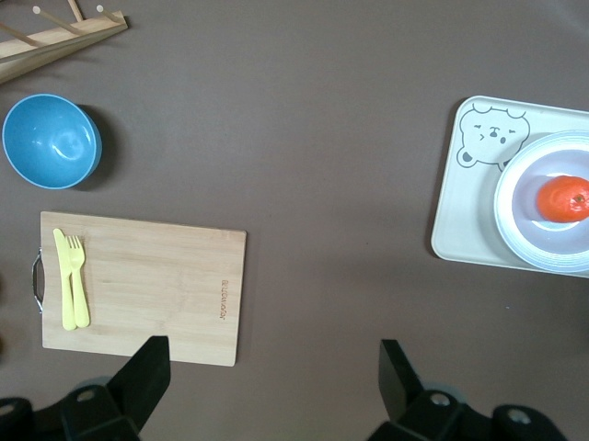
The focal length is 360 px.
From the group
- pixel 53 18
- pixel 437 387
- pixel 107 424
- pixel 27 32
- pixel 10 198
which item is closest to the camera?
pixel 107 424

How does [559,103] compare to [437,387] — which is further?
[437,387]

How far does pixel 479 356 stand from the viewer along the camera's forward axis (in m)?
0.629

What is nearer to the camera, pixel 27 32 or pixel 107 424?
pixel 107 424

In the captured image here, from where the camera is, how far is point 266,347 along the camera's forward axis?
621mm

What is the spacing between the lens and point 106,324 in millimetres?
598

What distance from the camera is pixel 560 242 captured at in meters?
0.596

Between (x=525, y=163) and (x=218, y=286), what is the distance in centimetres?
53.9

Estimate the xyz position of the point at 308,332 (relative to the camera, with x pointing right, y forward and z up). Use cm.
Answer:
(2.0, 61.8, -18.7)

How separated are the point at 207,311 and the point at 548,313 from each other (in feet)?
1.940

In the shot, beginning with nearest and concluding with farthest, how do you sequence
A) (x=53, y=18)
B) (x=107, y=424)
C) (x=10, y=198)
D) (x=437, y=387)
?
1. (x=107, y=424)
2. (x=53, y=18)
3. (x=10, y=198)
4. (x=437, y=387)

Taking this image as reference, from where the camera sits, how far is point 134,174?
570 millimetres

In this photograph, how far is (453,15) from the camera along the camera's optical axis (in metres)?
0.540

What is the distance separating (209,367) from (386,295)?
335 millimetres

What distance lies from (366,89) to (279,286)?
1.142 feet

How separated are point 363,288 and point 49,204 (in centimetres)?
53.6

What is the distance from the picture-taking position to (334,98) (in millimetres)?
557

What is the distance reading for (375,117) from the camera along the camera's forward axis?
56.3 centimetres

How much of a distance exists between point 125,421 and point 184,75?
1.813 ft

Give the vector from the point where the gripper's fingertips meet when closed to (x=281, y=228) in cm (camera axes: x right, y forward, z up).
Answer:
(-1.6, 42.4, 5.6)

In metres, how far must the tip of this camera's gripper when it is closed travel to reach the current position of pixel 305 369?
0.505

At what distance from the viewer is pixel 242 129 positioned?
0.562 m

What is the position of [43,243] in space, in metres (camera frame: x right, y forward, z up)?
(-0.413, 0.576, -0.032)

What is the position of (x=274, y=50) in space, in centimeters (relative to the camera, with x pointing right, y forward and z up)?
(-3.5, 54.3, 26.7)

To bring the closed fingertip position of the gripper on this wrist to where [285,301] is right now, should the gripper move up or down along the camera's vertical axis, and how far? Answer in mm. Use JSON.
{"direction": "down", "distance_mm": 70}

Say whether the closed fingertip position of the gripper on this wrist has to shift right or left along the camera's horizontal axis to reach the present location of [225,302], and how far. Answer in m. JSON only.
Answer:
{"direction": "left", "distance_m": 0.109}
